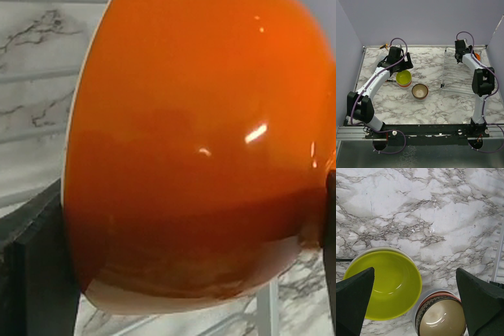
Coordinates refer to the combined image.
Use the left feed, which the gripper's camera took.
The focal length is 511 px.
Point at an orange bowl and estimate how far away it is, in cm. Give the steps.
Pixel: (201, 136)
Endpoints: (74, 103), (326, 178)
Apparent size = sqrt((326 - 74)^2 + (178 - 103)^2) = 263 px
Real size ≈ 6.3 cm
Distance = focal length * real size / apparent size = 511 * 6.3 / 263 = 12.2 cm
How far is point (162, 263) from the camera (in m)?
0.12
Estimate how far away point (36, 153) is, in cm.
23.4
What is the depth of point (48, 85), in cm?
23.6
